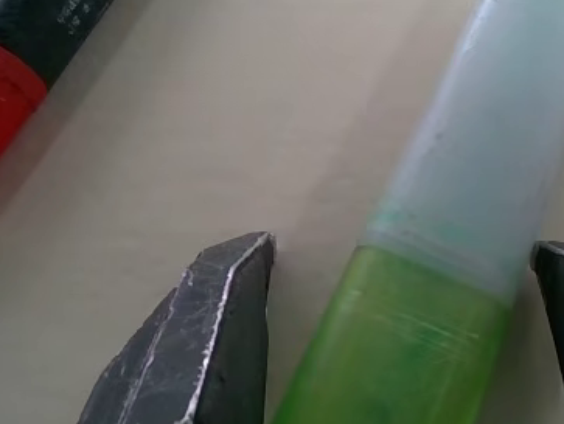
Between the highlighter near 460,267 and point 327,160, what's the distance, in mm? 36
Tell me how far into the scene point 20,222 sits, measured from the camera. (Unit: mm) 116
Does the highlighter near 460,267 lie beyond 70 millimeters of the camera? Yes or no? Yes.
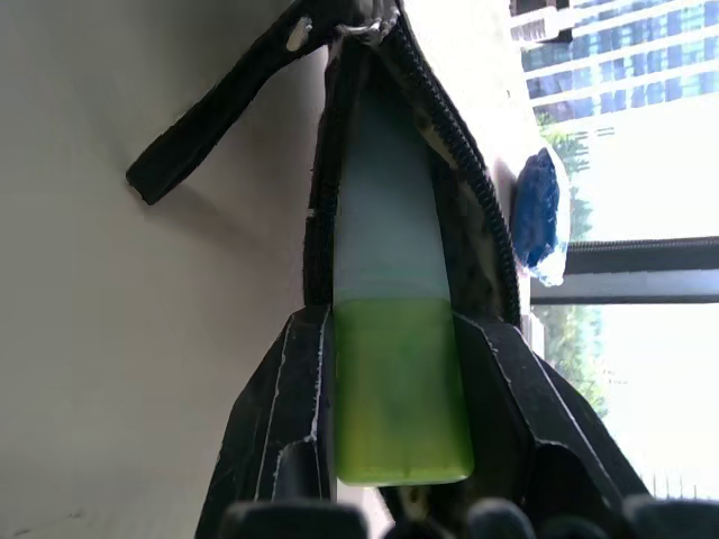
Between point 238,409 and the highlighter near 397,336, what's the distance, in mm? 37
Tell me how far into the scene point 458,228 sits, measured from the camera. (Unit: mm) 108
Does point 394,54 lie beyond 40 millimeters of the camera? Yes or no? Yes.
